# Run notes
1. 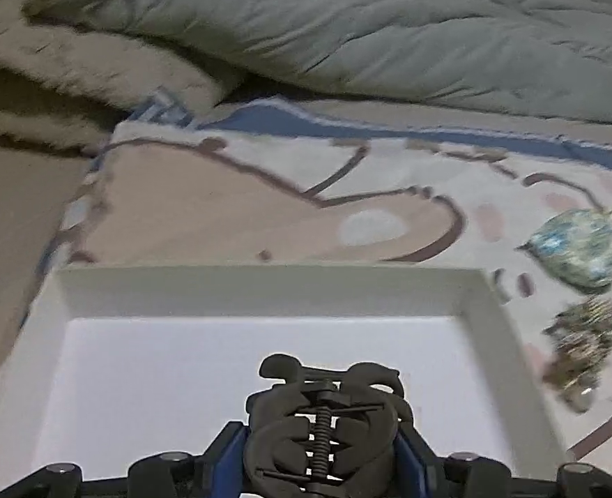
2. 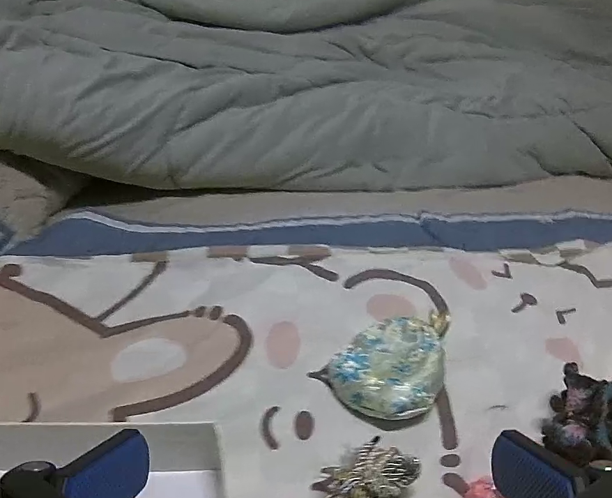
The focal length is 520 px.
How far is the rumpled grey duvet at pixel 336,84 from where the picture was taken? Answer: 28.5 inches.
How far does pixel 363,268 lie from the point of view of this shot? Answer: 19.4 inches.
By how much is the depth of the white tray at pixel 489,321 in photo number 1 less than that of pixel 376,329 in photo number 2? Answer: 2.3 inches.
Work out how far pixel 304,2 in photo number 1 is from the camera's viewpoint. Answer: 24.6 inches.
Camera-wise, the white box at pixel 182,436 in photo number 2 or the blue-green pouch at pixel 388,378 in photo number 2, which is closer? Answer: The white box.
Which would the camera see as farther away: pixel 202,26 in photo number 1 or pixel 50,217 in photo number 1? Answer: Pixel 202,26 in photo number 1.
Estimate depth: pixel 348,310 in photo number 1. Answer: 14.6 inches.
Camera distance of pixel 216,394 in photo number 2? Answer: 14.8 inches.
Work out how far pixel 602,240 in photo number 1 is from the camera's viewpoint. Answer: 16.5 inches.
